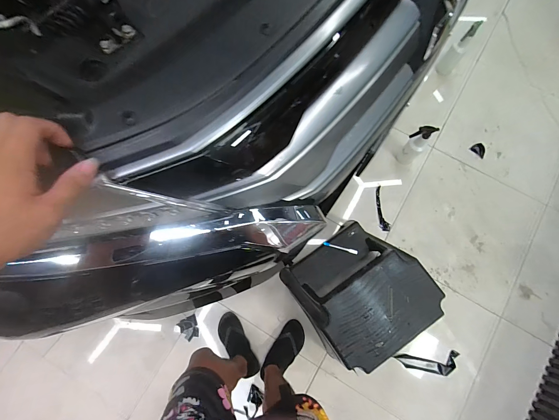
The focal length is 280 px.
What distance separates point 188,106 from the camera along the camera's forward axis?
328mm

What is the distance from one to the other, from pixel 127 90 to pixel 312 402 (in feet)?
2.511

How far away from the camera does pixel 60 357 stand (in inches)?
49.76

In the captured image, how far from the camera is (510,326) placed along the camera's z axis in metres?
1.221

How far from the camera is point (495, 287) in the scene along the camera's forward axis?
1276mm

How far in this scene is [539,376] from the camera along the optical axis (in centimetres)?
116.9

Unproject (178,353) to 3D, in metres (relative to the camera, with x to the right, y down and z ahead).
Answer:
(-0.445, 0.630, 1.217)

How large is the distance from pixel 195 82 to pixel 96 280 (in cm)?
67.6

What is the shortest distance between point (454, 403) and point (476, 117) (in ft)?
4.653

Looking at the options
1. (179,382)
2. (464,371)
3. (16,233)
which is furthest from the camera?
(464,371)

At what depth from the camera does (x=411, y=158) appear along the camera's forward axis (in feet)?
4.492

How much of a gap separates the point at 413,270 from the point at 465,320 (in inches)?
24.94

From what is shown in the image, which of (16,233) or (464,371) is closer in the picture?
(16,233)

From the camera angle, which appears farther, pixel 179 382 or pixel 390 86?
pixel 179 382

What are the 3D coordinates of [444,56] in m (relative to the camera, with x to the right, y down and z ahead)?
(0.856, -0.793, 1.437)

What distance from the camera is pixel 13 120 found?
25.4 cm

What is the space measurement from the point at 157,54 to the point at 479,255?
4.949ft

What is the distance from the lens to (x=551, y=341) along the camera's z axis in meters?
1.212

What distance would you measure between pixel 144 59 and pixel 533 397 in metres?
1.752

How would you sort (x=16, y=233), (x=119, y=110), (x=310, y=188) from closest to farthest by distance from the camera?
(x=16, y=233) < (x=119, y=110) < (x=310, y=188)

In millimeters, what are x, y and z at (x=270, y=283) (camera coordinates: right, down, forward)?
(-41, 337, 1270)

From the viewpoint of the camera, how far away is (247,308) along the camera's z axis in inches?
49.01

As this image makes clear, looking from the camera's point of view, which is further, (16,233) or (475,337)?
(475,337)
